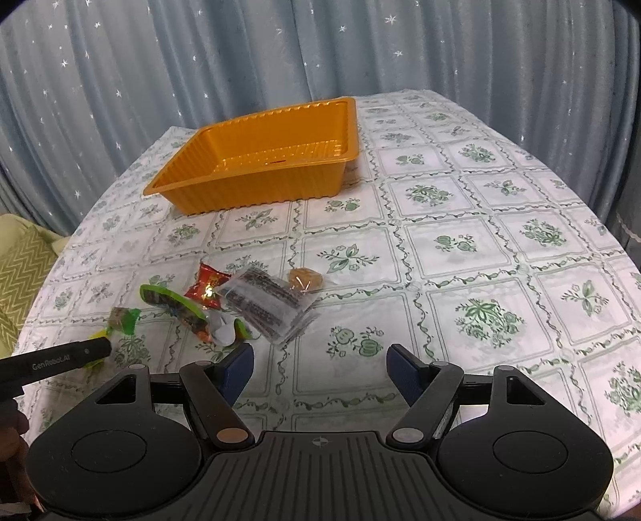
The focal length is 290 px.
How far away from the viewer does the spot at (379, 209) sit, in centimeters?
I'd estimate 30.9 centimeters.
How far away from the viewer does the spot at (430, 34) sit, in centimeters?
I'd estimate 57.6 centimeters.
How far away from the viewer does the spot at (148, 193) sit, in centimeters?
I'd estimate 32.4 centimeters.
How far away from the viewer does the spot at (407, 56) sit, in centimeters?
I'd estimate 61.7 centimeters.
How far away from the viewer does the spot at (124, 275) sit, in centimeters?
I'd estimate 31.9 centimeters.
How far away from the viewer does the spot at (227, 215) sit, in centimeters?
I'd estimate 36.0 centimeters.
